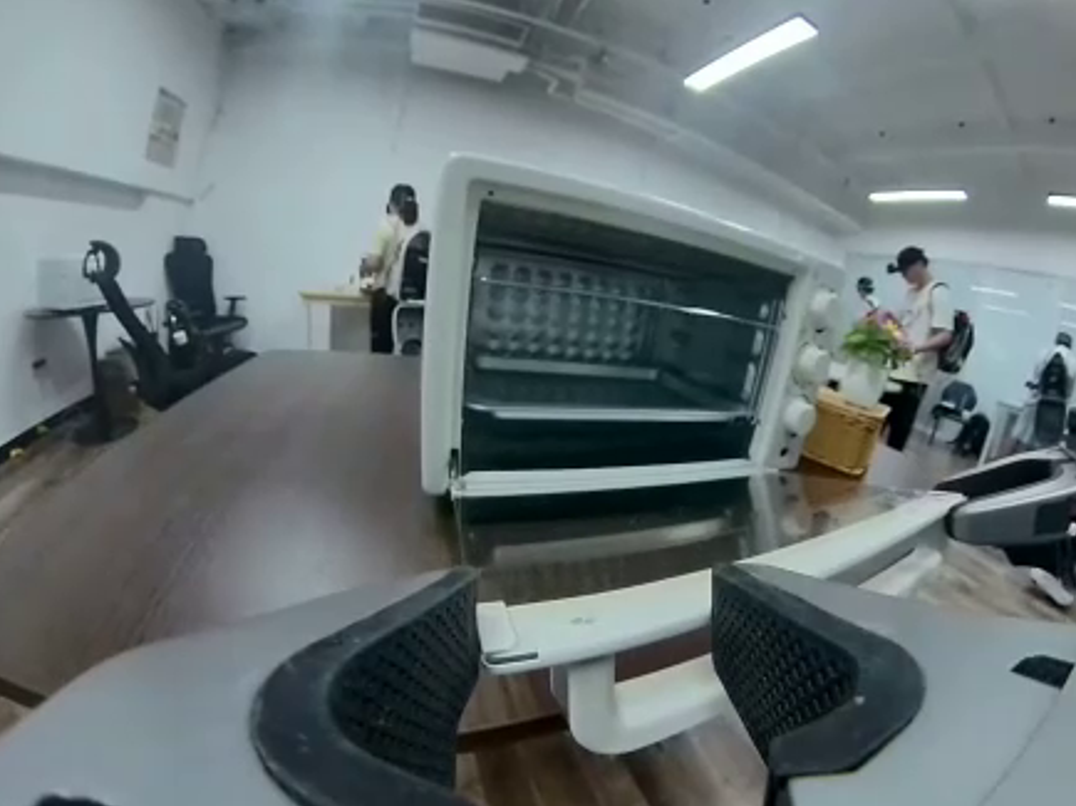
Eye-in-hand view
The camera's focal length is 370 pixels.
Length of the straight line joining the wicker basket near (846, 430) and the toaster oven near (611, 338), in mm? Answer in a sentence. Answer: It's about 377 mm.
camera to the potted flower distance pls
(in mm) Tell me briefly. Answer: 470 mm from the camera.
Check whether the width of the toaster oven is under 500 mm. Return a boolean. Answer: True
